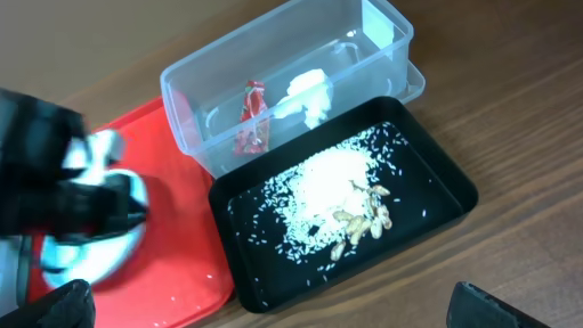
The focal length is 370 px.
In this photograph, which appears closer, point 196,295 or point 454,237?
point 454,237

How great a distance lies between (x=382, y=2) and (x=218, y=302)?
1.391ft

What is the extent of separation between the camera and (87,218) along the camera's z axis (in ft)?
1.193

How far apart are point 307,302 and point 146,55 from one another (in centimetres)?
61.8

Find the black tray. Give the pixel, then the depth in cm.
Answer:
(445, 191), 42.2 cm

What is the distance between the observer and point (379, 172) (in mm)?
457

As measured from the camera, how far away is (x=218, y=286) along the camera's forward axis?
0.435 meters

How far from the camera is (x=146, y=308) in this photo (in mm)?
444

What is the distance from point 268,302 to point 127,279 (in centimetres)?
20.2

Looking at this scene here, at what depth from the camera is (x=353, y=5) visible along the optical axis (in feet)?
1.797

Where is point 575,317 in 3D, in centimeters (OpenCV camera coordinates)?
(24.4, 13.2, 33.1)

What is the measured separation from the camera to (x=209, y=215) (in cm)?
49.3

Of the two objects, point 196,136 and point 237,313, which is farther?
point 196,136

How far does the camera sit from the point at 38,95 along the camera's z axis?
0.752m

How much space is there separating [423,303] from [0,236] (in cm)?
38.7

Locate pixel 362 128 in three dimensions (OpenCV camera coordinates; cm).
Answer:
(9.2, -4.7, 49.4)

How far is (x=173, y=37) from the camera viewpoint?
0.770 metres
